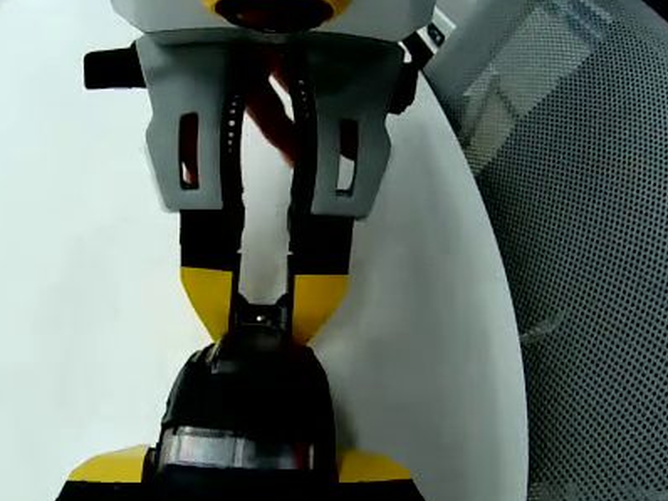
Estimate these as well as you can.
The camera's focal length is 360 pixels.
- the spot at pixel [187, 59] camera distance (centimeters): 10
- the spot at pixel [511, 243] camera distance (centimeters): 24
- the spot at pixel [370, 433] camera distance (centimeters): 15
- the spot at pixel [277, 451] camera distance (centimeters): 7
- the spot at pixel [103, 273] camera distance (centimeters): 17
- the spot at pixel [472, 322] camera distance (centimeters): 19
